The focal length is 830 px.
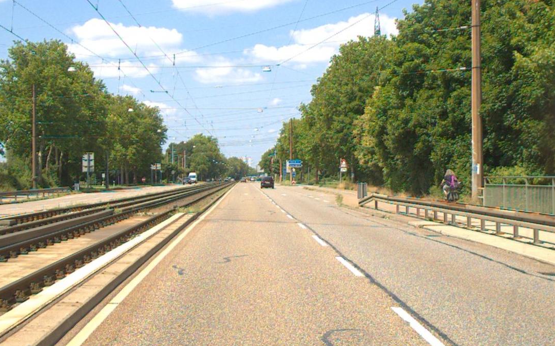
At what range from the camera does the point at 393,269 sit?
13.2 metres

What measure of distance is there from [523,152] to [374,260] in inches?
843

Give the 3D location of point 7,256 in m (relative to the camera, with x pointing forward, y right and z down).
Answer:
(14.60, -4.78, 1.41)

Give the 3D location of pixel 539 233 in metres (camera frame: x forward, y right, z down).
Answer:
(17.97, 5.64, 1.25)

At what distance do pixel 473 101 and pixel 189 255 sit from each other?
935 inches

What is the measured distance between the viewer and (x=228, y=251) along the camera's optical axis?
52.0ft

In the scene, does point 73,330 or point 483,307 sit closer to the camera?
point 73,330

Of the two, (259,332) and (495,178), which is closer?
(259,332)

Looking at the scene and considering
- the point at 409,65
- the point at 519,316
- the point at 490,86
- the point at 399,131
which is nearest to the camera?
the point at 519,316

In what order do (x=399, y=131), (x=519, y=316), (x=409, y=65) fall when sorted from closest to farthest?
(x=519, y=316), (x=399, y=131), (x=409, y=65)

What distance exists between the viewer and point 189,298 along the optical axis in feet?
32.9

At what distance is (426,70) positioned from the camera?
5036 centimetres

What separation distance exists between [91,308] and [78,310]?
589 mm

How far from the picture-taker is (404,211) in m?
32.2

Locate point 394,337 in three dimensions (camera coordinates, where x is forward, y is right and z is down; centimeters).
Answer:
(784, 110, 148)

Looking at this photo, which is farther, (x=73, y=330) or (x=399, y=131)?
(x=399, y=131)

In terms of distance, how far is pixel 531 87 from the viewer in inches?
1266

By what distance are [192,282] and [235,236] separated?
28.9 ft

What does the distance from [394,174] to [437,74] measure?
14.1 m

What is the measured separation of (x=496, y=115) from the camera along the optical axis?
3594 cm

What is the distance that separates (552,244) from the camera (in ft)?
56.1

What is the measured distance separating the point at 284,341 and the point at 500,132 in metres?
31.8

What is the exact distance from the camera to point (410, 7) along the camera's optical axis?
2125 inches
